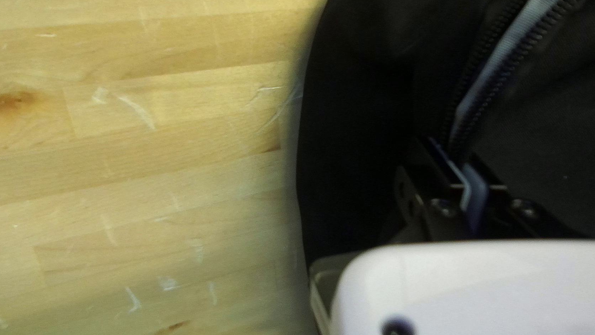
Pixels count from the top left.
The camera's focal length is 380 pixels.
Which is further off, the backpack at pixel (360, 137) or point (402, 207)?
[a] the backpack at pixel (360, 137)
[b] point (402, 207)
a
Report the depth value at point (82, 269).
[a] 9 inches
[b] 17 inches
a
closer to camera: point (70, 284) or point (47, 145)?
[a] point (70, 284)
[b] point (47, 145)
b
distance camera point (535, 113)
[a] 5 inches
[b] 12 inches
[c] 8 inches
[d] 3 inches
c
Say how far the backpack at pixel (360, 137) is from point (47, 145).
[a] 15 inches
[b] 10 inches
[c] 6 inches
c
